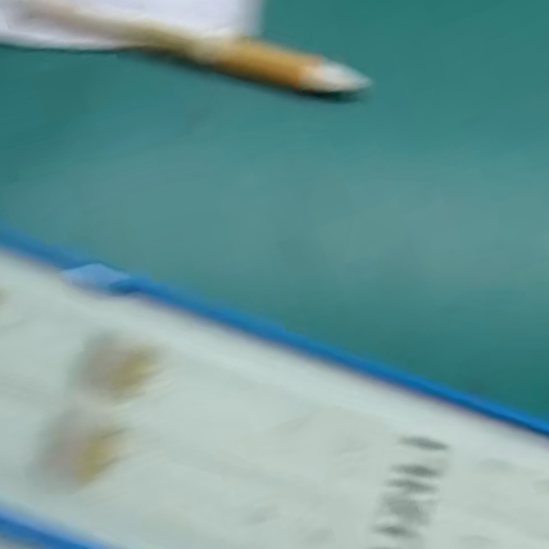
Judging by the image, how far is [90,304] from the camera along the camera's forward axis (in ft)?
0.940

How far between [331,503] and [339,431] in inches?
0.93

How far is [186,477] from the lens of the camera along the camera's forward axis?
266 mm

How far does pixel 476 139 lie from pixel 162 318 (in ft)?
0.961

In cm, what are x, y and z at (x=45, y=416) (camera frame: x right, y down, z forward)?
(-7.5, 4.7, 27.3)

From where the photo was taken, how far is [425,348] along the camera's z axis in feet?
1.738

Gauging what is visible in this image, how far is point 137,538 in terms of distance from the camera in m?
0.260

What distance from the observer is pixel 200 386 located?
277 millimetres

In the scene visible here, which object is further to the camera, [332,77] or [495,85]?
[495,85]

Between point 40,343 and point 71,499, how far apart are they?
53 millimetres

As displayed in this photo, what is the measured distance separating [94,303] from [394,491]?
0.120m

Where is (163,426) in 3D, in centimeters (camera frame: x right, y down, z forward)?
(-3.6, 5.0, 27.2)

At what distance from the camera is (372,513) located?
263mm

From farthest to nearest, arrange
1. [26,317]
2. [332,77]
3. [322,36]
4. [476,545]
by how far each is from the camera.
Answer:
[322,36] → [332,77] → [26,317] → [476,545]

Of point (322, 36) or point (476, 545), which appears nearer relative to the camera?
point (476, 545)

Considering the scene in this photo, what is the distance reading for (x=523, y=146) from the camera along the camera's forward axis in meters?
0.501

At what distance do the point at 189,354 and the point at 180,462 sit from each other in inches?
1.43

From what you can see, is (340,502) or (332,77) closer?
(340,502)

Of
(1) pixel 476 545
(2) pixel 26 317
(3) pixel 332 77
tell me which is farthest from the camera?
(3) pixel 332 77

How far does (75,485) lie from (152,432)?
2.9cm

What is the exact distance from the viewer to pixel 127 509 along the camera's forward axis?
10.35 inches

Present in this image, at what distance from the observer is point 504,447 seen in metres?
0.267

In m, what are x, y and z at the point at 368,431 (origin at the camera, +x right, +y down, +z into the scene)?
(0.032, 0.053, 0.272)
